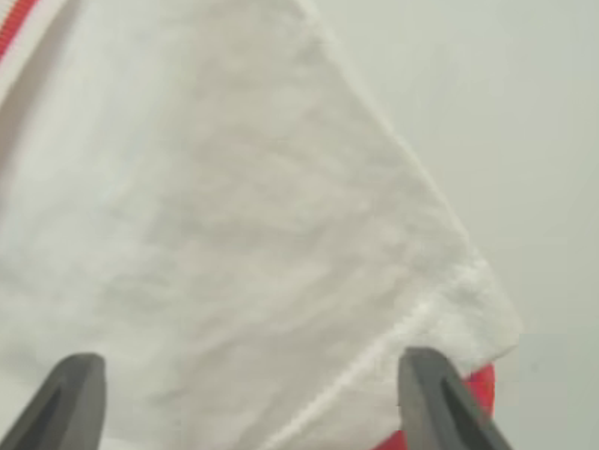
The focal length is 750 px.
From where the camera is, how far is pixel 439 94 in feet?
1.858

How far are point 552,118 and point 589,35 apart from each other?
58 millimetres

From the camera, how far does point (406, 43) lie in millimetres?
561

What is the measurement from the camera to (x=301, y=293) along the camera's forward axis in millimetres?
147

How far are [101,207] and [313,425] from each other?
6.1cm

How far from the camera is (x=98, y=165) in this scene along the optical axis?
15.0 centimetres

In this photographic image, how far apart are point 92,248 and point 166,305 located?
1.9 centimetres

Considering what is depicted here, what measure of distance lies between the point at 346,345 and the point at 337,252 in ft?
0.061

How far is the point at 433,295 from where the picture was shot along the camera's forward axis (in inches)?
5.77

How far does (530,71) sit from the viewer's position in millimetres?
546

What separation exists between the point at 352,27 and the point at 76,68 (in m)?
0.437

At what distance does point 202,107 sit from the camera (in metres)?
0.146

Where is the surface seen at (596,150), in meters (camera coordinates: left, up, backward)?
(-0.213, 0.052, -0.550)

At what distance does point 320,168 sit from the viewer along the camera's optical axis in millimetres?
146

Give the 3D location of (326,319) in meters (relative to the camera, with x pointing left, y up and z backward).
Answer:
(-0.005, -0.019, -0.147)

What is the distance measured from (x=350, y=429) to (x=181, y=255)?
0.161 feet

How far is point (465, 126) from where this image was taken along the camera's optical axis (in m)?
0.568

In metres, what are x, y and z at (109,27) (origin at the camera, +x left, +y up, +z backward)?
(0.037, 0.038, -0.151)
